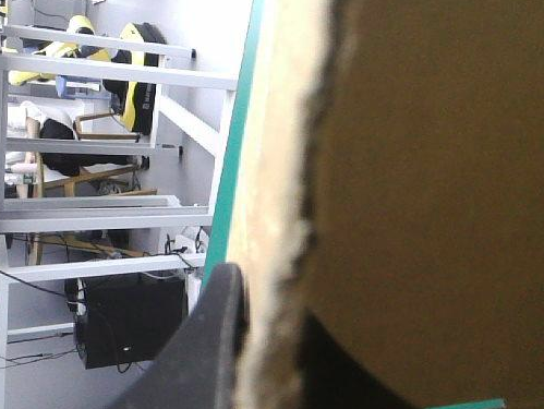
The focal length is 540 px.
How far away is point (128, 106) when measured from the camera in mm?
3384

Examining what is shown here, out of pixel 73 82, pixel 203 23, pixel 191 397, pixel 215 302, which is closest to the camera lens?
pixel 191 397

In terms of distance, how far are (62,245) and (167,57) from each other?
1257 mm

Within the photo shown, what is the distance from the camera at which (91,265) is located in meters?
1.96

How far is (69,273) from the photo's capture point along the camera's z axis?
191.6cm

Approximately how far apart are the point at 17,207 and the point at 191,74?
880 mm

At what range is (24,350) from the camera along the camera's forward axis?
2497mm

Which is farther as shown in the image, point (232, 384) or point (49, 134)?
point (49, 134)

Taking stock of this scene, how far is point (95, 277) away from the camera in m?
2.14

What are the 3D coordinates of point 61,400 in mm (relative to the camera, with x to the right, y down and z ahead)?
(-922, 855, 2413)

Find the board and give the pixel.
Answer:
(466, 142)

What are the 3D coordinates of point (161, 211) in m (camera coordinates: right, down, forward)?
(-0.444, 0.027, 2.161)

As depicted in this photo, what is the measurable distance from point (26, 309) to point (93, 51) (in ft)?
5.26

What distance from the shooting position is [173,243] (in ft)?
8.37

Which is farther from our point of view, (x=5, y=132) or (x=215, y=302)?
(x=5, y=132)

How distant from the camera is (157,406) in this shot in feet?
0.23

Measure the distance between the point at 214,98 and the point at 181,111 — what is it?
0.20m

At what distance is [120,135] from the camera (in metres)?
3.57
